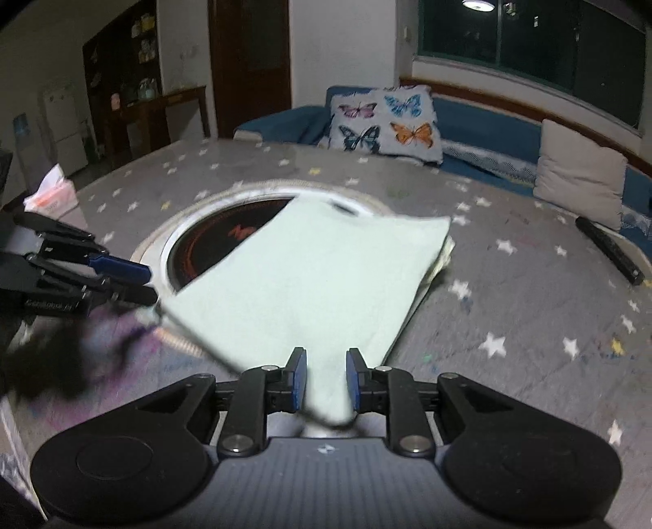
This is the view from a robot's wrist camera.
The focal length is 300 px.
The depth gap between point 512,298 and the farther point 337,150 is 32.5 centimetres.
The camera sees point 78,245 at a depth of 19.3 centimetres.
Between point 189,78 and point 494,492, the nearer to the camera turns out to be point 494,492.
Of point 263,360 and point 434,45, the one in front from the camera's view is point 263,360.
